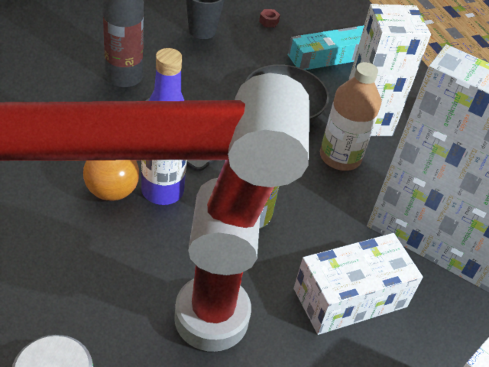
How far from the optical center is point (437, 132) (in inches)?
32.42

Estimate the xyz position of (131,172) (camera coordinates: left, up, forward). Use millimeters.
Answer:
(150, 15, 928)

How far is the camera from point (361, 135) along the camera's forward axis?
3.292ft

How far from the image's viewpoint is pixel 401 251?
2.859ft

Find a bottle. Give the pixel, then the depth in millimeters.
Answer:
(351,119), 980 millimeters

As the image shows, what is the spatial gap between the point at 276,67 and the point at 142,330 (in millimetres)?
511

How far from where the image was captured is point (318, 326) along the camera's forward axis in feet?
2.783

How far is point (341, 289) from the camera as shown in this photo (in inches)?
32.38

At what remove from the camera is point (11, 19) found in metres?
1.207

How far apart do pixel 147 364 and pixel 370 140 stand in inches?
20.18

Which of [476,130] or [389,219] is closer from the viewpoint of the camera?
[476,130]

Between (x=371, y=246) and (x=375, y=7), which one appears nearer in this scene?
(x=371, y=246)

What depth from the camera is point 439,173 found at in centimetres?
85.8

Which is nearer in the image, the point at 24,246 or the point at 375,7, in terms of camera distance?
the point at 24,246

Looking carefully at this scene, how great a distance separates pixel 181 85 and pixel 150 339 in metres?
0.466

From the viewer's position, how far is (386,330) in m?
0.872

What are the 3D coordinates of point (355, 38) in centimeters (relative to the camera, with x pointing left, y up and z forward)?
(-19.3, 25.1, 122.0)

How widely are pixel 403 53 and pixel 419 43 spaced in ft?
0.085
